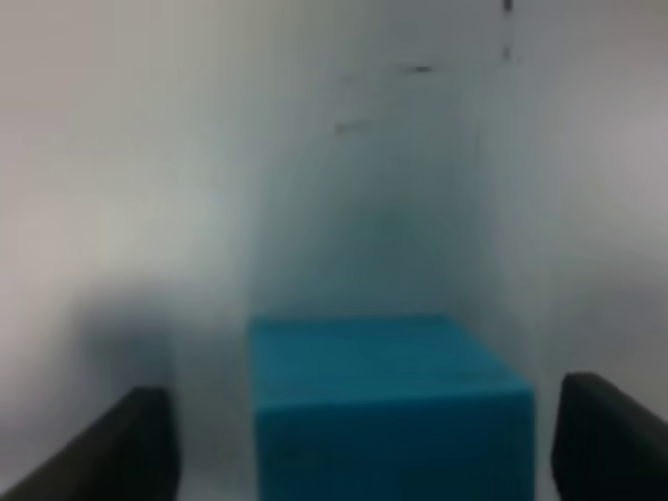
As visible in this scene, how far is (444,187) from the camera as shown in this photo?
0.393 feet

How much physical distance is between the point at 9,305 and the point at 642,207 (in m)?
0.119

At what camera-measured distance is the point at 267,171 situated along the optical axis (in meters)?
0.115

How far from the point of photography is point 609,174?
12.4 cm

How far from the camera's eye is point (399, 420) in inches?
3.40

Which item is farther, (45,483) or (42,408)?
(42,408)

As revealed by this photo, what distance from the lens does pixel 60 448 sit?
93mm

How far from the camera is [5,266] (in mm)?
111

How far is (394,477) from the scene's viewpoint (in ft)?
0.286

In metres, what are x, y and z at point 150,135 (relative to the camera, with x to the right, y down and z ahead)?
(-0.032, -0.020, 0.111)

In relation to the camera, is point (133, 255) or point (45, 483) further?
point (133, 255)

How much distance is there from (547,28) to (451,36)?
0.060 ft

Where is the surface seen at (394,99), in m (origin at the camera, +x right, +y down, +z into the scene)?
(0.011, -0.028, 0.116)

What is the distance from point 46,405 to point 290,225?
0.178 feet

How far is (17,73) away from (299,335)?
6.5 cm

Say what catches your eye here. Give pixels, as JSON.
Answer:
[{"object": "blue cube", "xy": [386, 386]}]

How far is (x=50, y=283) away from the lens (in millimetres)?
112
